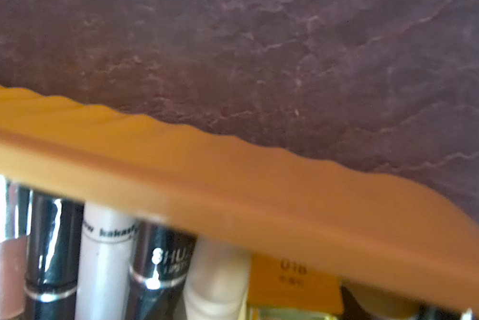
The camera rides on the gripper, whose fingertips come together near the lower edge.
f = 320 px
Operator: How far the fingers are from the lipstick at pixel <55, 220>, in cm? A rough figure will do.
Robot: 7 centimetres
